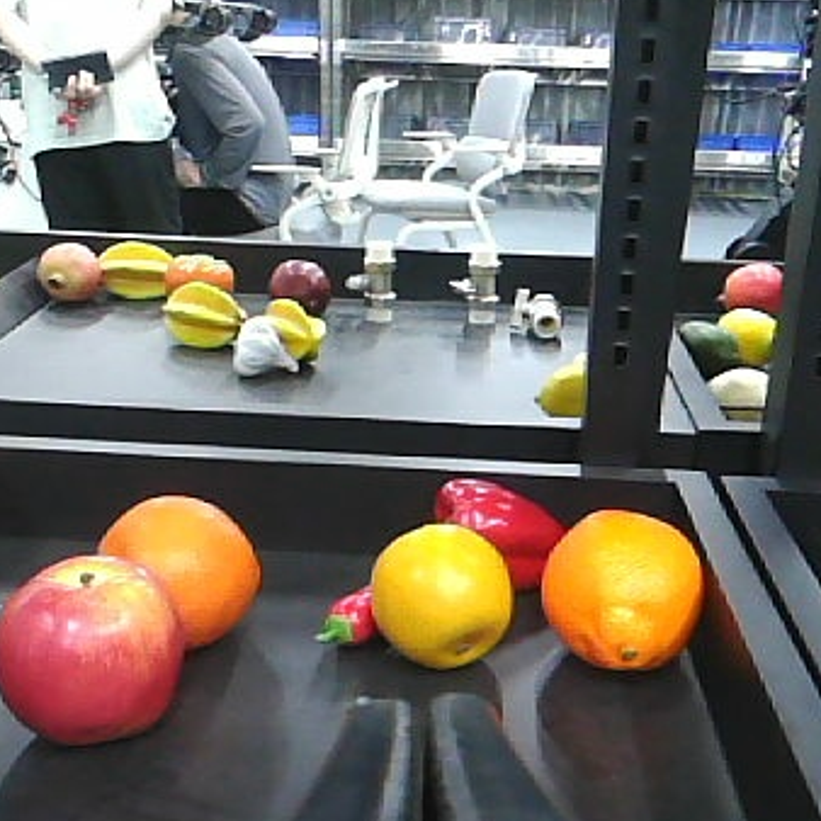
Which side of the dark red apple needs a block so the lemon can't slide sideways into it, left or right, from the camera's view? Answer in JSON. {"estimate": "right"}
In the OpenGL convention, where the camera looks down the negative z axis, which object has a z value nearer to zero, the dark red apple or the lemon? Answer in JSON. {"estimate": "the lemon"}
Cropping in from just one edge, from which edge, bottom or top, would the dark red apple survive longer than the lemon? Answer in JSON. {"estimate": "bottom"}
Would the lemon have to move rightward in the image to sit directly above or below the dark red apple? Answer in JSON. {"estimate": "no"}
